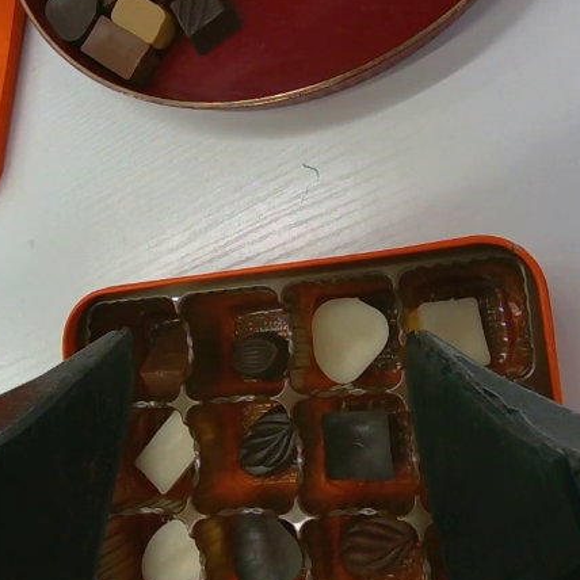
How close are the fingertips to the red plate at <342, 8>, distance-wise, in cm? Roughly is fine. Estimated at 19 centimetres.
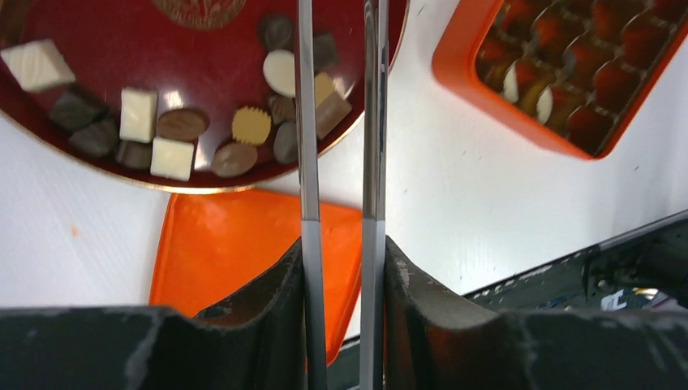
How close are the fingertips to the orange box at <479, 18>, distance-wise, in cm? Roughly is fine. Estimated at 21 centimetres.
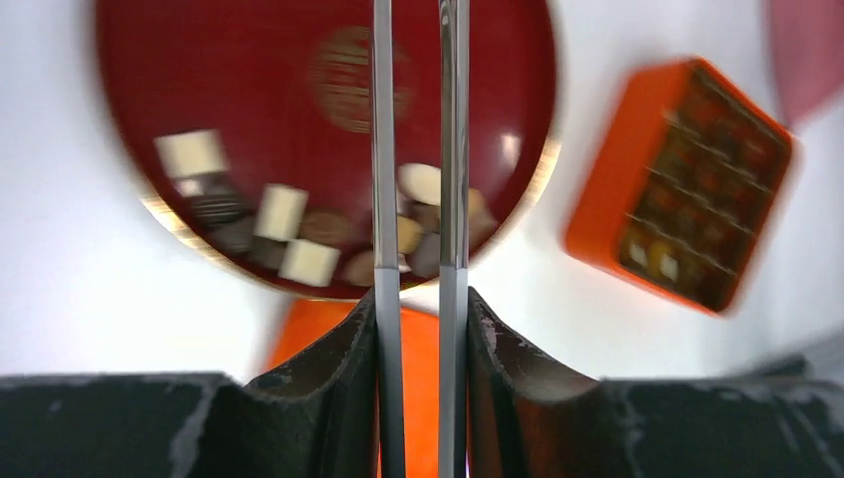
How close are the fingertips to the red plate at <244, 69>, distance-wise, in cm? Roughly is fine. Estimated at 20 centimetres.
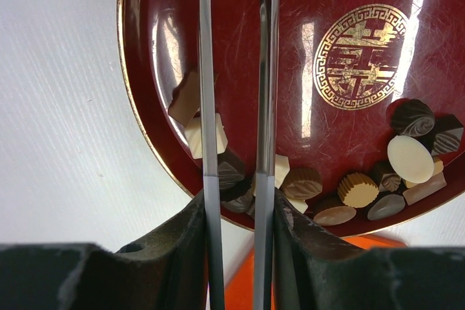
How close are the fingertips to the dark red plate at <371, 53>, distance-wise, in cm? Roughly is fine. Estimated at 13 centimetres.
